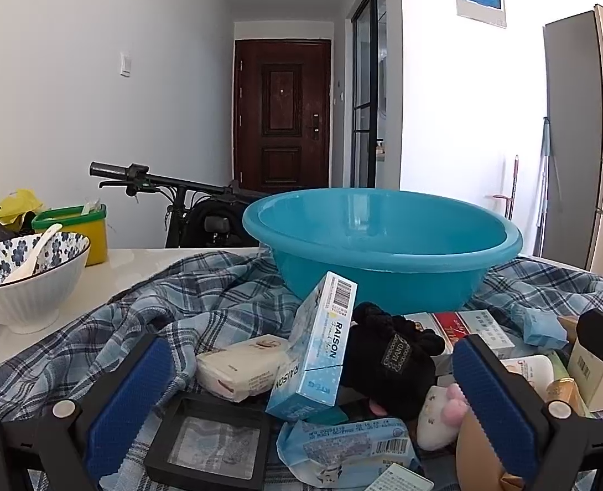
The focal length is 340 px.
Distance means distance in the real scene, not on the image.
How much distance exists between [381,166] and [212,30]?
1.972 m

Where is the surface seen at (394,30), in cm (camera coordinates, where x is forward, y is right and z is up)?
(147.1, 48.0, 111.7)

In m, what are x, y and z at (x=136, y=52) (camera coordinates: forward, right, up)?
(1.237, -0.760, 0.871)

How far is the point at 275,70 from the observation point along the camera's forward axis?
383.2 centimetres

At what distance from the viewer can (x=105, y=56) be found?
0.985m

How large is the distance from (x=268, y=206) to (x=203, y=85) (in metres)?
2.517

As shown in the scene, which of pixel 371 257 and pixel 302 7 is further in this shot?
pixel 302 7

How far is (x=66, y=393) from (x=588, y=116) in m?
2.015

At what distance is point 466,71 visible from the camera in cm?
142.2

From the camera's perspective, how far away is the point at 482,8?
1.295 metres

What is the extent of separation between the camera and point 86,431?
0.057 metres

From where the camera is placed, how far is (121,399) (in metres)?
0.071

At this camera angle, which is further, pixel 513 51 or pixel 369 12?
pixel 369 12

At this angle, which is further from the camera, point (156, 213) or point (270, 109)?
point (270, 109)

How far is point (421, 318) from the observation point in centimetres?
26.2

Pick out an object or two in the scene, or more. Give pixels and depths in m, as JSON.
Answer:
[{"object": "black frame case", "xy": [207, 444], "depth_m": 0.187}, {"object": "light blue RAISON box", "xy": [312, 357], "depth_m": 0.177}, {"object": "wipes pack", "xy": [345, 451], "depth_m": 0.161}, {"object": "yellow tub", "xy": [85, 224], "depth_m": 0.460}, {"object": "teal basin", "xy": [384, 239], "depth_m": 0.538}, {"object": "flowered bowl", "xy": [22, 302], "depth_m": 0.245}]

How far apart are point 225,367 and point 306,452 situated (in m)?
0.077

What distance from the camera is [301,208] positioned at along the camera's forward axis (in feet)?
1.680
